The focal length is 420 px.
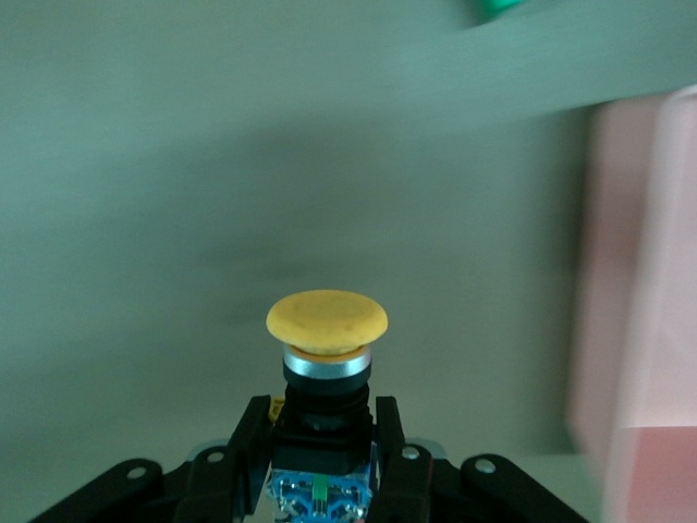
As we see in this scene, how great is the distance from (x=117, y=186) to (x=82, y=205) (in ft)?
0.134

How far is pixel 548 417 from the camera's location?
414 millimetres

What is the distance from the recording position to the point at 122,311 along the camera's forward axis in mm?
416

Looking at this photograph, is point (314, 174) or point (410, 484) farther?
point (314, 174)

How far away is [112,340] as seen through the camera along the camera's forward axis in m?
0.430

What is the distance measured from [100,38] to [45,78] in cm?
6.1

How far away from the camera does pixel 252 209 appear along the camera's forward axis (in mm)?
365

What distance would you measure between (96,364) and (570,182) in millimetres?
488

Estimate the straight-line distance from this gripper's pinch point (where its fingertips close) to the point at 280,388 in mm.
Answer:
284

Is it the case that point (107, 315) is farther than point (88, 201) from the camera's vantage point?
Yes

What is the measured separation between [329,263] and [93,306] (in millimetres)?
245

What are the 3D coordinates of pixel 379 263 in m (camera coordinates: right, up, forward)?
(0.025, 0.000, 0.372)

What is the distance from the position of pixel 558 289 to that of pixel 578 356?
6.7 centimetres

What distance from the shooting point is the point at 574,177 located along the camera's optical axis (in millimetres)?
330

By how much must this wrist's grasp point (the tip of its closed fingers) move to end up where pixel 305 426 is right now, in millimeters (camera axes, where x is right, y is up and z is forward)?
(-5, 4, -20)

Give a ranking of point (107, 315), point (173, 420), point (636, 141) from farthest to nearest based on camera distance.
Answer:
point (173, 420)
point (107, 315)
point (636, 141)

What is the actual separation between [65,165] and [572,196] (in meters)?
0.429

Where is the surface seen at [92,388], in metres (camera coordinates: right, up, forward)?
(-0.283, -0.136, 0.455)

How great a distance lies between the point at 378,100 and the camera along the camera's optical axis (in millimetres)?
324

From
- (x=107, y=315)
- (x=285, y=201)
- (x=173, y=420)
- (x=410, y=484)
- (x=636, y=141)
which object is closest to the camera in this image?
(x=410, y=484)

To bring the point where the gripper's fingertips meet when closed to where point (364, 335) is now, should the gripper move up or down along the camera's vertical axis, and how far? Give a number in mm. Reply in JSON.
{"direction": "up", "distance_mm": 36}

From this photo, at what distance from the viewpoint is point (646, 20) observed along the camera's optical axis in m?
0.288

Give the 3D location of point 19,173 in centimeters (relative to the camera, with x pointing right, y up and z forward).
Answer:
(-29.6, 8.0, 37.2)

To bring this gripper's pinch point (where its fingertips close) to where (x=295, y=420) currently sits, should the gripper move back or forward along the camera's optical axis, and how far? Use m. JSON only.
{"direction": "back", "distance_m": 0.018}

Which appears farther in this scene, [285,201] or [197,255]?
[197,255]

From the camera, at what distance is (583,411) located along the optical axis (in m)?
0.371

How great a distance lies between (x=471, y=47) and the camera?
0.304 meters
